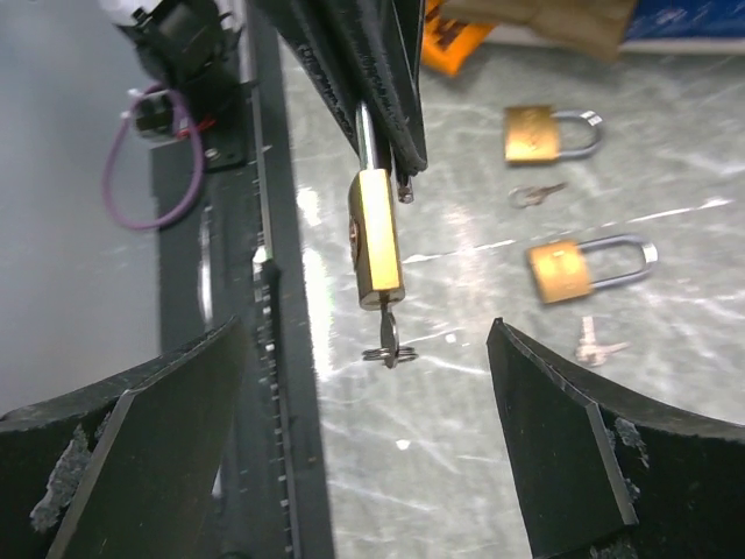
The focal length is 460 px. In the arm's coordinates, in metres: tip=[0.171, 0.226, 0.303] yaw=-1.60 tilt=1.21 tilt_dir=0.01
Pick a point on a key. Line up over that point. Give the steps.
Key: pixel (388, 338)
Spot straight below the gripper: (364, 333)
Offset right in the picture: about 0.010 m
Offset up in the picture: about -0.008 m
Picture right, in the arm's axes = (cos(yaw), sin(yaw)) = (cos(-1.60), sin(-1.60)) = (-0.029, -1.000)
Picture up, in the arm's axes = (-sin(yaw), cos(yaw)) = (1.000, -0.029)
Move = offset right * picture right + offset up * picture up = 0.010 * (-0.029, -1.000) + (-0.008) * (1.000, -0.029) = (-0.008, -0.010) m
Target = tip + move = (0.171, 0.226) + (-0.008, -0.010) = (0.163, 0.216) m
Length of the move = sqrt((-0.008)^2 + (-0.010)^2) = 0.013 m
Lined up before the move (within 0.02 m)? 0.013 < 0.02, so yes
